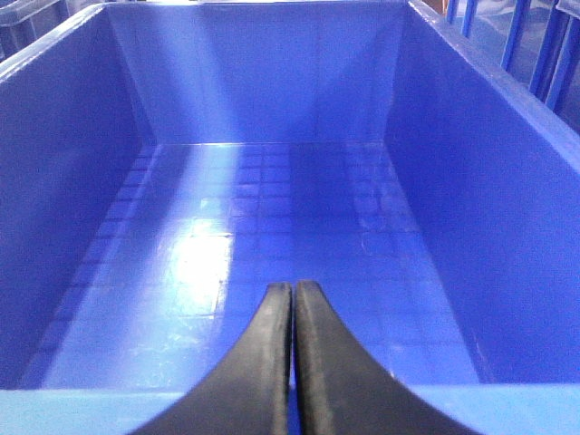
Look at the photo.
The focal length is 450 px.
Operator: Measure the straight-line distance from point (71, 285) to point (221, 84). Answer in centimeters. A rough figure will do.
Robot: about 28 centimeters
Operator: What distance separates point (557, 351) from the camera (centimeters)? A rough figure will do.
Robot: about 22 centimeters
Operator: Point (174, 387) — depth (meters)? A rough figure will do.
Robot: about 0.29 meters
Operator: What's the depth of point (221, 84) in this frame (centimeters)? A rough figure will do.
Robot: about 53 centimeters
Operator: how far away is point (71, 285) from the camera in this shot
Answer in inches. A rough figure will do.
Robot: about 15 inches
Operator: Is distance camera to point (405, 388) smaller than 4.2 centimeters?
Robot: no
